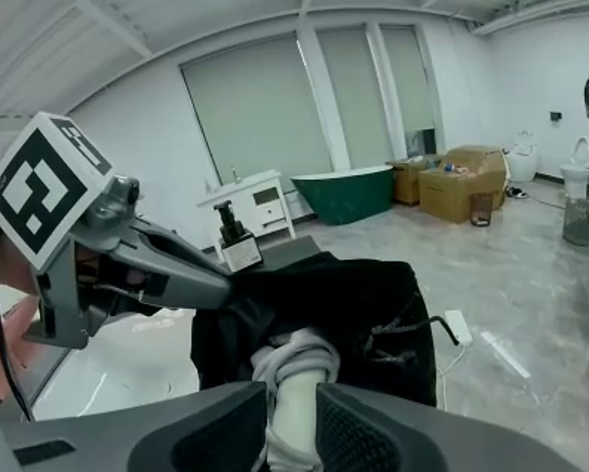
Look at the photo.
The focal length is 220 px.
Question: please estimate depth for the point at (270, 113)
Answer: ~2.91 metres

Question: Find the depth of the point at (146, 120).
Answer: ~2.56 metres

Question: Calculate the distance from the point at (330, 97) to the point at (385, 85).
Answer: ~0.86 metres

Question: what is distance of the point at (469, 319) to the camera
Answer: ~0.98 metres

